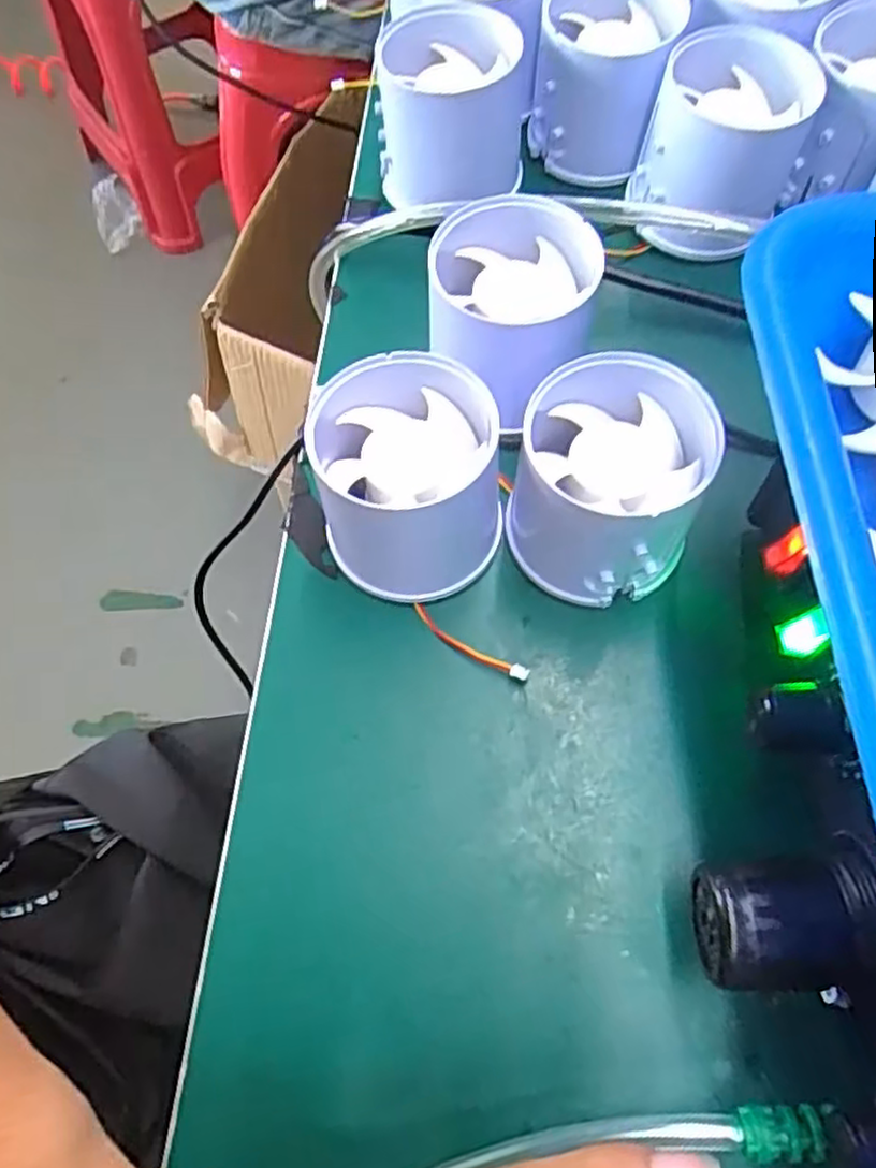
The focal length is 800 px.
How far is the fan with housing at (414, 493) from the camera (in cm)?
23.6
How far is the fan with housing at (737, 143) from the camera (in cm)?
28.8
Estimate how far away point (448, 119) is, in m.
0.29
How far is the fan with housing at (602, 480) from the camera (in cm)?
23.2
